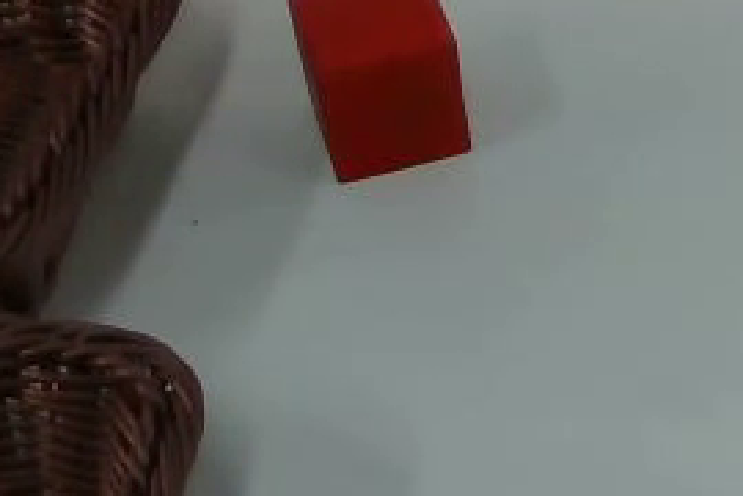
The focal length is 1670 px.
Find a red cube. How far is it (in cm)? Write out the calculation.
Pixel: (375, 37)
Edge pixels: (309, 87), (456, 50)
Apparent span = √((456 - 309)² + (87 - 50)²) = 152 px
Real span ≈ 5.0 cm
Distance = focal length × real span / apparent span = 1670 × 5.0 / 152 = 54.9 cm
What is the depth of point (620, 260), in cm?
54.8
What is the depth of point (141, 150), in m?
0.604
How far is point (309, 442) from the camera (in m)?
0.508
